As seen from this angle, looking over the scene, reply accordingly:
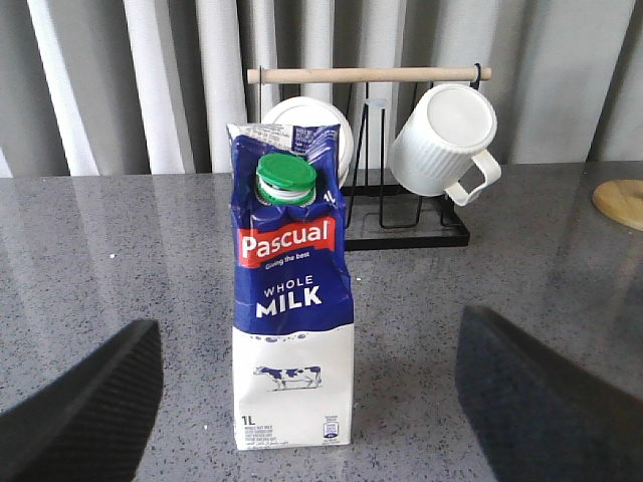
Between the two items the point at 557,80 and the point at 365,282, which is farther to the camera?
the point at 557,80

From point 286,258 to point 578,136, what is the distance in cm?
62.5

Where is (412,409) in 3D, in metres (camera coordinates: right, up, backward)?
(0.064, -0.135, -0.352)

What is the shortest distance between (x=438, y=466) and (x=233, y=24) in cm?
49.9

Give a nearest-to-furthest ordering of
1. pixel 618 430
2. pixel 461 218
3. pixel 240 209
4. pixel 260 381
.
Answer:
pixel 618 430 < pixel 240 209 < pixel 260 381 < pixel 461 218

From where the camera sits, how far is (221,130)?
64.7 cm

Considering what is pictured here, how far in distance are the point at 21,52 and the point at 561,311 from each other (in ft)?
2.214

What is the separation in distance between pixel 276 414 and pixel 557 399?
257 mm

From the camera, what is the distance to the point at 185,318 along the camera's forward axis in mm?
429

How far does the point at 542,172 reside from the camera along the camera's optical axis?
70.3 cm

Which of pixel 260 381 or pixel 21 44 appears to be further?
pixel 21 44

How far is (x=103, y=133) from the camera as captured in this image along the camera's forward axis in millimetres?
646

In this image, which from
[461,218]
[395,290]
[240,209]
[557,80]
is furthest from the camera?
[557,80]

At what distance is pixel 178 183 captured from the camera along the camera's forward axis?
2.145 ft

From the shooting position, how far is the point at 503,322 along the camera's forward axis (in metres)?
0.094

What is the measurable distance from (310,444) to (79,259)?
0.318 meters

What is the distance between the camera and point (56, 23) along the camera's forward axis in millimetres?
563

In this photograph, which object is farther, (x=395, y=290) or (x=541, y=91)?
(x=541, y=91)

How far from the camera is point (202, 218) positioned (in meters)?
0.576

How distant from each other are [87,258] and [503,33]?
1.847 ft

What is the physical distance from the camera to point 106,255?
50.9cm

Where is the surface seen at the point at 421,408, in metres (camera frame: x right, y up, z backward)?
(0.071, -0.135, -0.353)

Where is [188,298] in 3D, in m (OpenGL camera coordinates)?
(-0.123, -0.073, -0.453)
